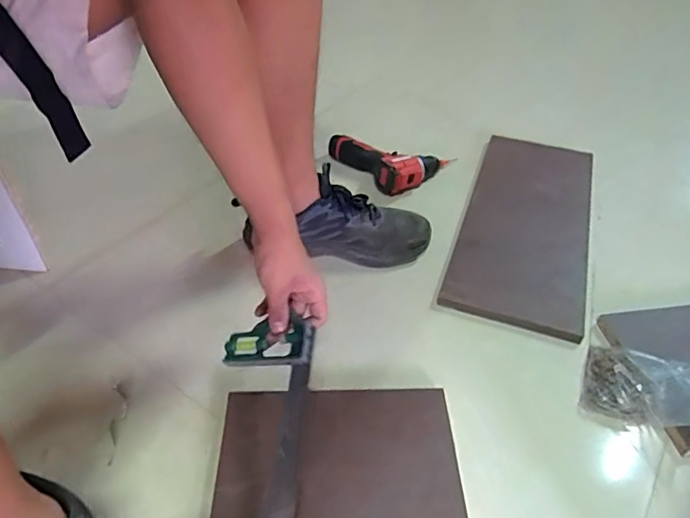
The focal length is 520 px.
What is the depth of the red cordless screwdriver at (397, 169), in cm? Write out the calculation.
Edges: (329, 139), (444, 167)
Physical span across the view ≈ 22.7 cm
Span in pixels = √((444 - 329)² + (167 - 139)²) = 118 px
Distance = focal length × physical span / span in pixels = 520 × 22.7 / 118 = 100.0 cm
